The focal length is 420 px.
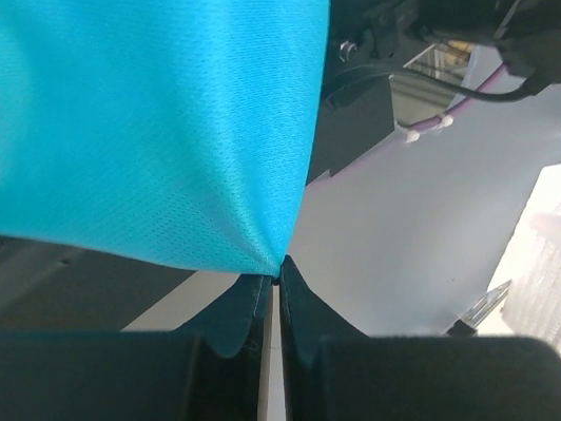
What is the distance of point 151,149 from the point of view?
130 millimetres

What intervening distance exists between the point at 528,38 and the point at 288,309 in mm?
179

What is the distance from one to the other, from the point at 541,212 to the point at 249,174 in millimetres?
550

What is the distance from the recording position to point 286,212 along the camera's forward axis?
0.426ft

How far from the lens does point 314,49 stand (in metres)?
0.13

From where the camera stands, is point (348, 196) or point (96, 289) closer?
point (96, 289)

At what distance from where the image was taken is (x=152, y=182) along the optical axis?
13.1 cm

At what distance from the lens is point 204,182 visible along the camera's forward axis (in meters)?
0.12

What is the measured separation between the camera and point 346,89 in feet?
0.84

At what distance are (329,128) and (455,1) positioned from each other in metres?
0.10

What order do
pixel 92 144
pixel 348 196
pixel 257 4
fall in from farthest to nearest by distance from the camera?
pixel 348 196
pixel 92 144
pixel 257 4

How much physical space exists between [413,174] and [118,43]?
27.9 centimetres

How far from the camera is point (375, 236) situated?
35.7 centimetres

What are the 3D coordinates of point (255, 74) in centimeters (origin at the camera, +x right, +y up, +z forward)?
(-0.7, 4.0, 12.2)

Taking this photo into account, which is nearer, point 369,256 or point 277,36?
point 277,36

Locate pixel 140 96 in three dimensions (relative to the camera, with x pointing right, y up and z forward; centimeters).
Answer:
(-4.3, 3.5, 12.8)

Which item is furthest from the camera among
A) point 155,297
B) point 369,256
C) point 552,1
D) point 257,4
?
point 369,256

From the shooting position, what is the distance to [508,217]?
0.52 meters

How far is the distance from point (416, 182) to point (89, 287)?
0.27m

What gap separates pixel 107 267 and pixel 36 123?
0.311 ft

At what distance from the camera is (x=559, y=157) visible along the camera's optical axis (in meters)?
0.53

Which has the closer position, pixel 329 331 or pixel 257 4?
pixel 329 331

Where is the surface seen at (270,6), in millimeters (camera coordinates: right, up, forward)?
(-3, 58, 119)
